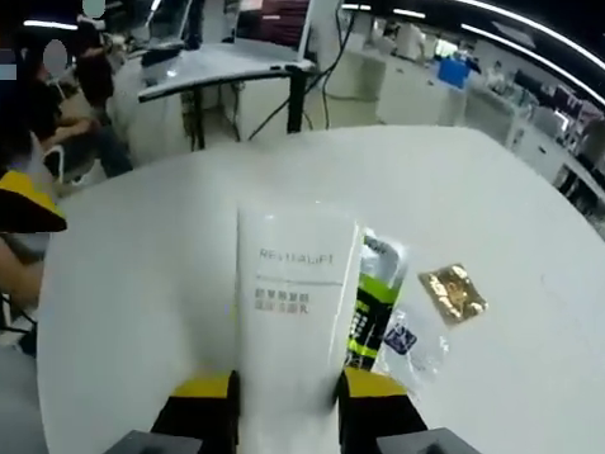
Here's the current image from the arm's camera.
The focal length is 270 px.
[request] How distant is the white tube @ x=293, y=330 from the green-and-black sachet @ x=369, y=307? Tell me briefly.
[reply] I'd say 5.1in.
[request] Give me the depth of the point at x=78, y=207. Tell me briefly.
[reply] About 11.0in from the camera.
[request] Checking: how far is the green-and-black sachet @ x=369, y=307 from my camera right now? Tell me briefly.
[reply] I'd say 8.4in.
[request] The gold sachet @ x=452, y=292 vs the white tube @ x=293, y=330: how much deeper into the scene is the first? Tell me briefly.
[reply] Depth difference is 5.3in.
